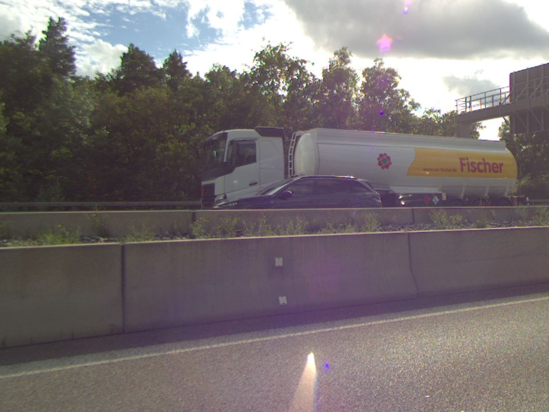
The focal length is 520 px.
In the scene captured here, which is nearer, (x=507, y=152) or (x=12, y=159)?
(x=507, y=152)

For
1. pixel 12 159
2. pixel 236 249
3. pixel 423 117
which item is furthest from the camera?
pixel 423 117

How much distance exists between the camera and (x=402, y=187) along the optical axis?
62.6 ft

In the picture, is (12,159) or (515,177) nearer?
(515,177)

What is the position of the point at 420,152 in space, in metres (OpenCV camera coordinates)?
(5.63, -1.94, 19.20)

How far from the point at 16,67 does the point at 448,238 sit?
5405 cm

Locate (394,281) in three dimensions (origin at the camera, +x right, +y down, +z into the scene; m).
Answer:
(1.54, 0.93, 6.53)

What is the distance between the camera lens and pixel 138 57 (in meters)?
54.9

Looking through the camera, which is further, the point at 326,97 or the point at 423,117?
the point at 423,117

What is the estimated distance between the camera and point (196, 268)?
19.1ft

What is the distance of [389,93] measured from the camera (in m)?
41.5

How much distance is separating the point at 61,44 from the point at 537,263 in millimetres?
55821

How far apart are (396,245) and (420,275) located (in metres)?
0.52

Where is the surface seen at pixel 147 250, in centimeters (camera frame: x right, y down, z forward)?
(-127, 43, 563)

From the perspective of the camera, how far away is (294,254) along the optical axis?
614cm

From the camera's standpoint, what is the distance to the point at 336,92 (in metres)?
41.3

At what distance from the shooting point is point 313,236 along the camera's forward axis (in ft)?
20.6

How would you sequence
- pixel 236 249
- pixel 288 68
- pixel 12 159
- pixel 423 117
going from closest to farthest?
pixel 236 249, pixel 12 159, pixel 288 68, pixel 423 117

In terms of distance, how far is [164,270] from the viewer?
18.6ft

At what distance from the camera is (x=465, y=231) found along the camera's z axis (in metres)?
7.15

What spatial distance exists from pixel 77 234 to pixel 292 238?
8.11 ft

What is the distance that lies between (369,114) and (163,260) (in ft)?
124

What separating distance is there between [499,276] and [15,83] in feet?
174
